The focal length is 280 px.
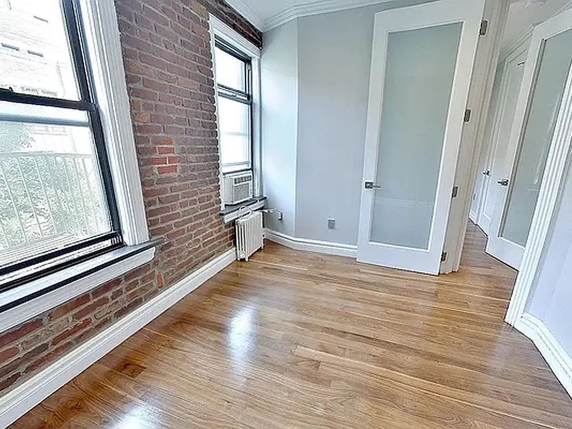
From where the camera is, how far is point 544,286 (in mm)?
1909

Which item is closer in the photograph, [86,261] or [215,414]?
[215,414]

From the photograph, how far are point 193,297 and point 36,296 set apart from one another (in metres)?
1.18

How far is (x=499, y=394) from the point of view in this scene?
152cm

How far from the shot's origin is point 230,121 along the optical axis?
120 inches

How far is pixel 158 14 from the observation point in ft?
6.13

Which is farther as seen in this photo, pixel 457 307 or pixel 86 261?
pixel 457 307

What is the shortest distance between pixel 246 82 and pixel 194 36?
3.76 feet

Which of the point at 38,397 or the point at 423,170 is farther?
the point at 423,170

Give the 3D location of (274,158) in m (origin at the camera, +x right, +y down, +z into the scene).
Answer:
(-0.14, -0.67, 3.42)

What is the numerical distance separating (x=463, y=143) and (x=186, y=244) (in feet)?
8.58

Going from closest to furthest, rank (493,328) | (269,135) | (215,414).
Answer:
(215,414) < (493,328) < (269,135)

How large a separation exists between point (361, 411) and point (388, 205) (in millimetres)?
2039

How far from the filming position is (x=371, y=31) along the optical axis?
272 cm

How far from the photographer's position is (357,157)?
304 cm

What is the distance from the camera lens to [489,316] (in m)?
2.23

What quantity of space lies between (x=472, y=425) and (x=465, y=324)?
2.97ft

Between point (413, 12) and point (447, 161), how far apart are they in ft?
4.34

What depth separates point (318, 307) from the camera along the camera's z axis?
7.52ft

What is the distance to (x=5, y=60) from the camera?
1248 millimetres

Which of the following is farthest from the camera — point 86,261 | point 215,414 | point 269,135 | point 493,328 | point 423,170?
point 269,135

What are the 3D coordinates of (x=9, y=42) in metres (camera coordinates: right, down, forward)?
(-1.25, -0.78, 1.27)

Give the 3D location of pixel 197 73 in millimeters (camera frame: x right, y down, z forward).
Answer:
(-722, -1147, 2305)
